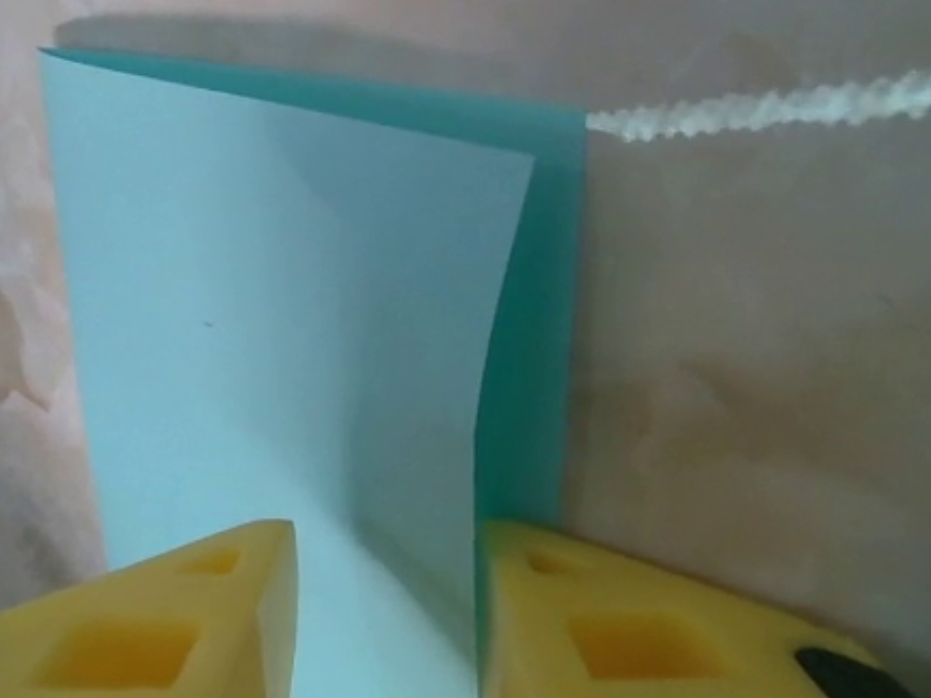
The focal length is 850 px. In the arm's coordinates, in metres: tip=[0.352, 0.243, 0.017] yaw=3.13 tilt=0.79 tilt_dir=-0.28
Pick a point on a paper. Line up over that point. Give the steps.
Paper: pixel (286, 266)
Where the gripper would land: (429, 531)
Offset right in the image ≈ -0.023 m
Offset up in the image ≈ 0.028 m
Image right, in the arm's axes = (cos(yaw), sin(yaw)) = (cos(3.13), sin(3.13)) = (-1.000, 0.012)
Image up, in the arm's axes = (-sin(yaw), cos(yaw)) = (-0.012, -1.000)
Move = offset right · image right + offset up · image up = -0.023 · (-1.000, 0.012) + 0.028 · (-0.012, -1.000) = (0.023, -0.028) m
Goal = tip + move = (0.352, 0.243) + (0.023, -0.028) = (0.375, 0.215) m
Length of the move = √(0.023² + (-0.028)²) = 0.036 m
Already lined up (within 0.02 m)? 0.036 ≥ 0.02, so no
